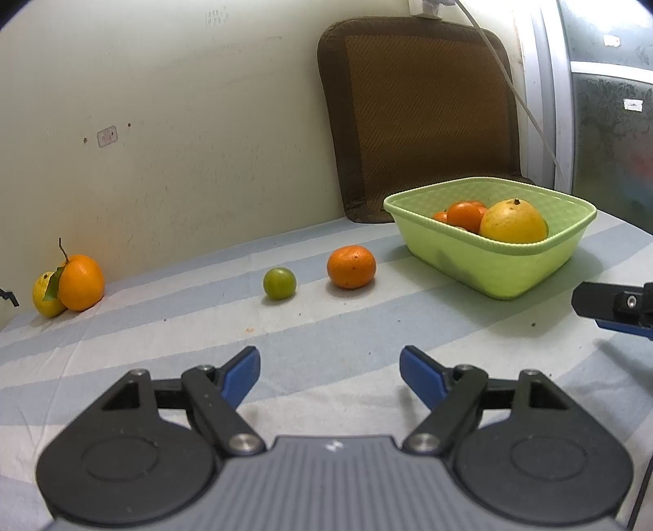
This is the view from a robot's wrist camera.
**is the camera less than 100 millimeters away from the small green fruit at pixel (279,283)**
No.

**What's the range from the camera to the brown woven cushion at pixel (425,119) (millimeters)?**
The camera is 414 millimeters from the brown woven cushion at pixel (425,119).

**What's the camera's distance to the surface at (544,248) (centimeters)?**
Maybe 16.6 centimeters.

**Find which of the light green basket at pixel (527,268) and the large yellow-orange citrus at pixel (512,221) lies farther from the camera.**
The large yellow-orange citrus, by depth.

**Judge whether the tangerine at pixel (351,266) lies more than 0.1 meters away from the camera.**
Yes.

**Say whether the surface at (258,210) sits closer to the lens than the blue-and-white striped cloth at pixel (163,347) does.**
No.

